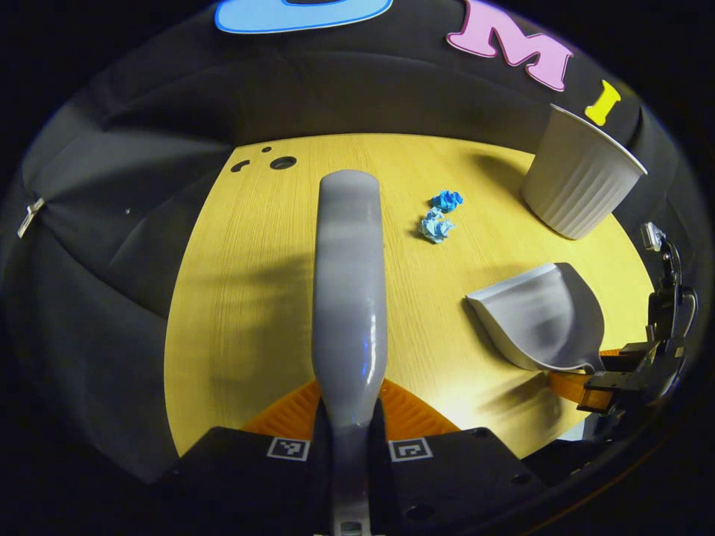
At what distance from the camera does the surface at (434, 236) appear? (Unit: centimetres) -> 30.1 centimeters
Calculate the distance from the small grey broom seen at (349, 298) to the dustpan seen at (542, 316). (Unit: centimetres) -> 28.9 centimeters
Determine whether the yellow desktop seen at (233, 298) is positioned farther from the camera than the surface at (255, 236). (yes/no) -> no
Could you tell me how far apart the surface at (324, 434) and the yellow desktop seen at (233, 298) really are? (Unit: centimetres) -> 22.2 centimeters
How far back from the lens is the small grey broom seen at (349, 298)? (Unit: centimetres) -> 10.7 centimeters
